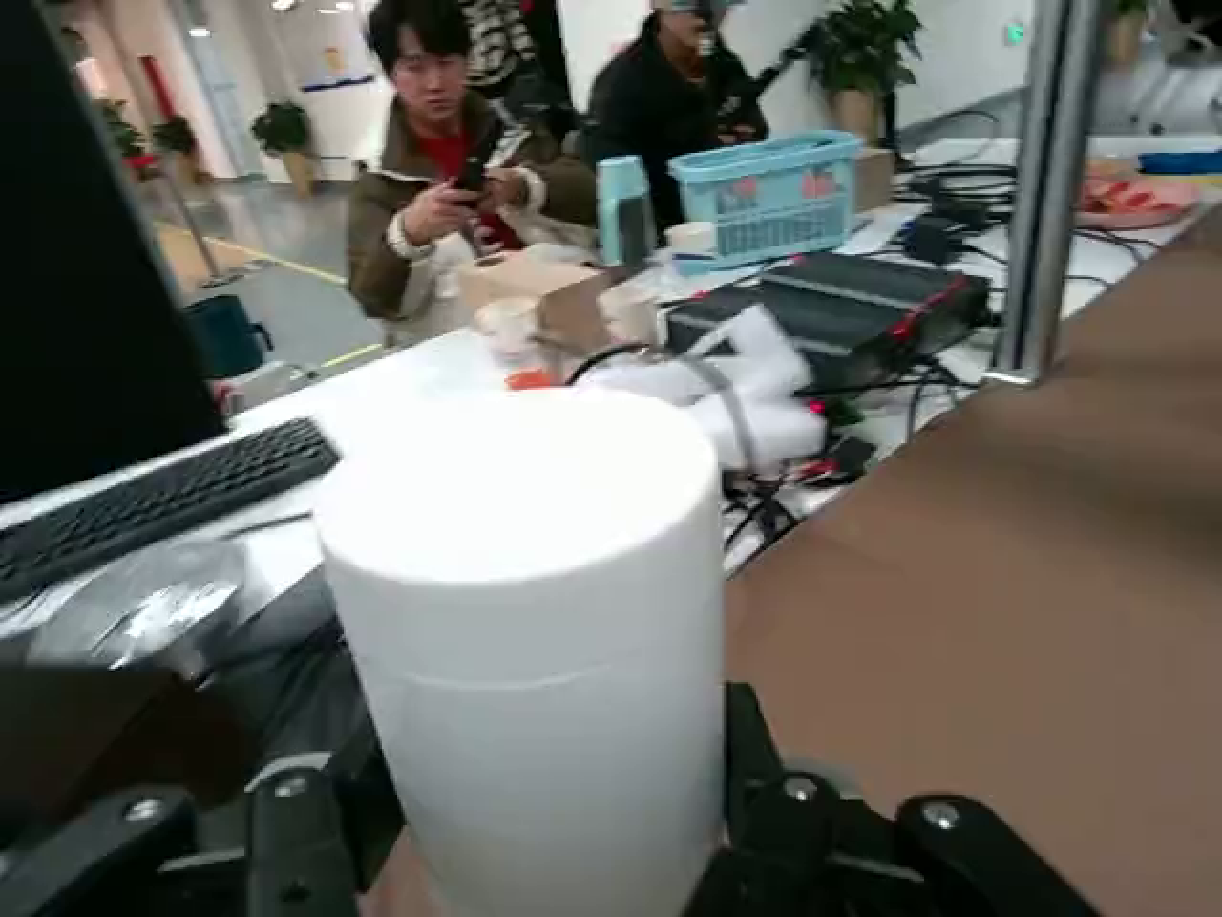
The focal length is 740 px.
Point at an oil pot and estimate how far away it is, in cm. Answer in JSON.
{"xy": [524, 631], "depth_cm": 8.3}
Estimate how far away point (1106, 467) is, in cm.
56.8
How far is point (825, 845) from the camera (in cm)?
9.1
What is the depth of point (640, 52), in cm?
161.4
